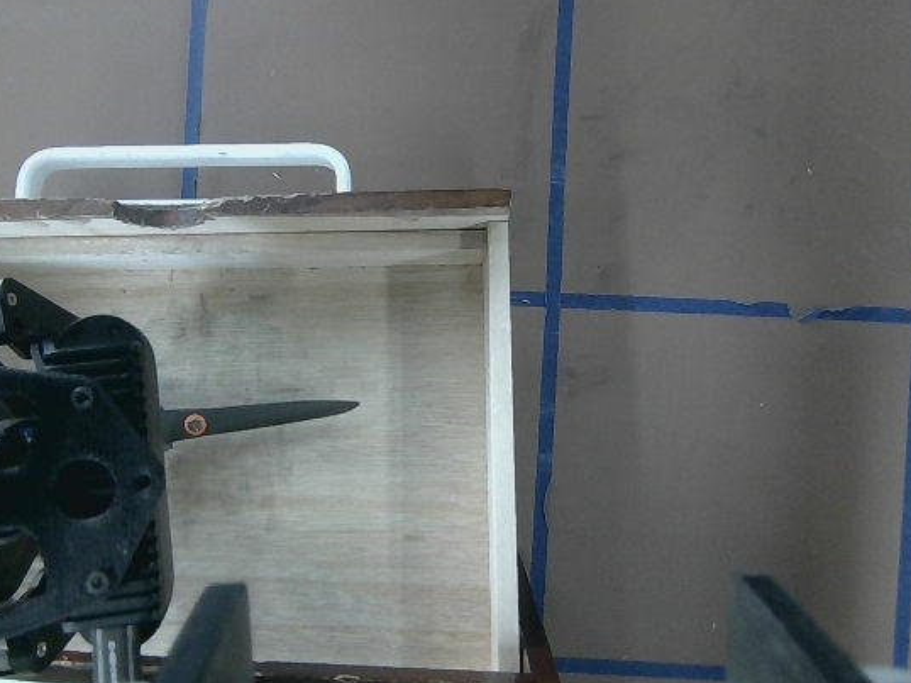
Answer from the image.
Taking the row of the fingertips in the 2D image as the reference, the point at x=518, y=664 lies below it.
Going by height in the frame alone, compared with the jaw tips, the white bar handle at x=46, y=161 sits higher.
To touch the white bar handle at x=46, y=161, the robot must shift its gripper 200 millimetres to the left, 106 millimetres up and 235 millimetres forward.
